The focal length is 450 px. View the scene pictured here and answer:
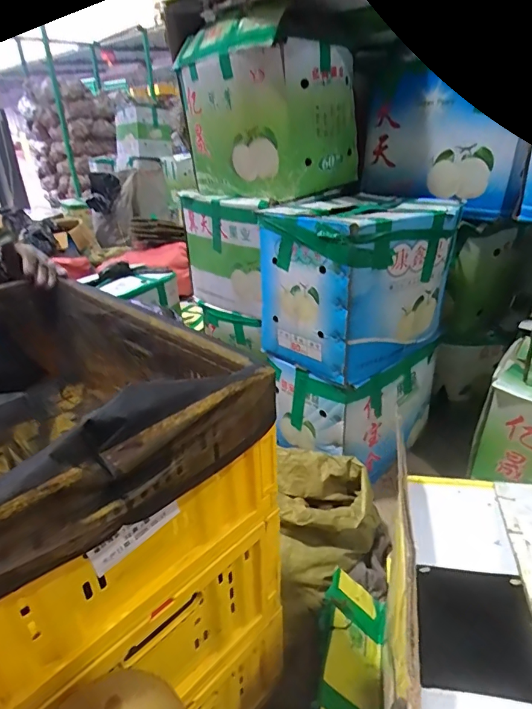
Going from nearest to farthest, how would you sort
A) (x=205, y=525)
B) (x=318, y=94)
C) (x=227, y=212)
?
(x=205, y=525), (x=318, y=94), (x=227, y=212)

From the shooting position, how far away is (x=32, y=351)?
80.7 centimetres

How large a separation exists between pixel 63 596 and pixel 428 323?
38.78 inches

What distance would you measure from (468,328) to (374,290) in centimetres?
55.1

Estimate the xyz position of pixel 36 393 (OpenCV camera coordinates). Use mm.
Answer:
(-407, 70, 797)

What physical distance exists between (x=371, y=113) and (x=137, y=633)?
1401 millimetres

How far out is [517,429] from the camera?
1.01 m

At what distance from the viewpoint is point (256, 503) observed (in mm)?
583

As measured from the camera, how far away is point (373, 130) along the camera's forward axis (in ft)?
4.42

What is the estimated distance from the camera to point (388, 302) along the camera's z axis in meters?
1.01

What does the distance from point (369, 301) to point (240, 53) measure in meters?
0.76

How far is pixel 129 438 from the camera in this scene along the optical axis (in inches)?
16.16

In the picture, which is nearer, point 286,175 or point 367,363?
point 367,363

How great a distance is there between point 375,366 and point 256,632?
61.4 cm

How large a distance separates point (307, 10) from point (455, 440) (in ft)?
4.23

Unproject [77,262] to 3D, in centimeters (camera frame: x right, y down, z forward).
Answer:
(-103.5, -50.5, 247.0)

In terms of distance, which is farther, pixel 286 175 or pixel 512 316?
pixel 512 316

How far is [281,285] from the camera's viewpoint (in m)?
1.07

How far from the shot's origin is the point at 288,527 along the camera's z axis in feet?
3.00

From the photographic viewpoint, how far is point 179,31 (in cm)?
136.9

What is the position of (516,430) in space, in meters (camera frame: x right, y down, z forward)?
(0.566, 0.172, 1.016)

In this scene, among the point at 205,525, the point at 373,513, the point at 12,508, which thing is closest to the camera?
the point at 12,508

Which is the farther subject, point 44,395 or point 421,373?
point 421,373
